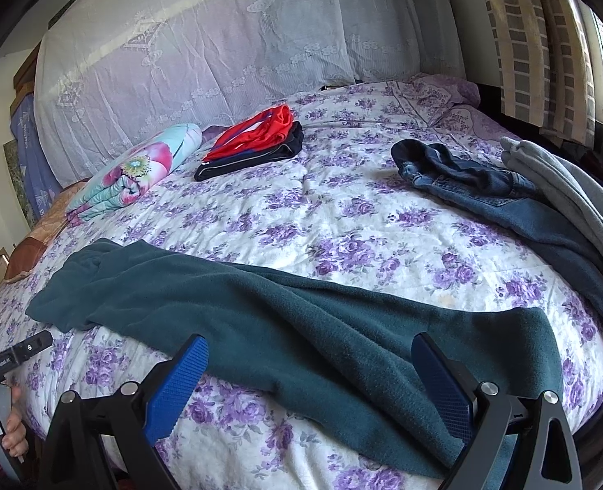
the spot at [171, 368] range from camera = 7.6 centimeters.
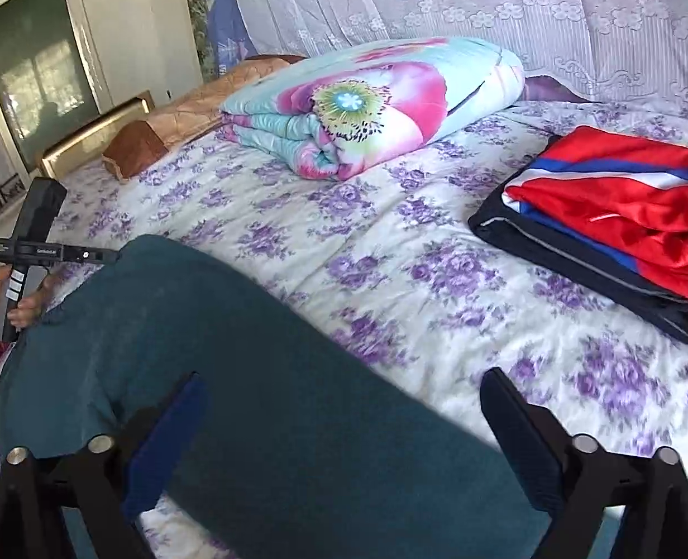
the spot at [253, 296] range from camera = 26.9 centimeters.
